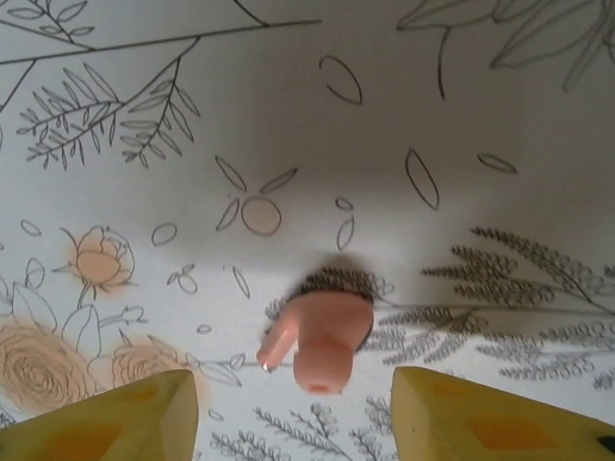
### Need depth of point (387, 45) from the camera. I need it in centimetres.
Its depth is about 8.2 centimetres.

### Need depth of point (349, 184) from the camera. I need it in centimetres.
Its depth is about 9.5 centimetres.

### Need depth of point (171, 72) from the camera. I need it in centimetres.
Its depth is about 9.3 centimetres.

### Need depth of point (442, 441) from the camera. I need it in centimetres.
Its depth is about 6.6 centimetres.

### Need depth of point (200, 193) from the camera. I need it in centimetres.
Its depth is about 10.3 centimetres.

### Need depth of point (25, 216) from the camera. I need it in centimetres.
Its depth is about 11.8 centimetres.

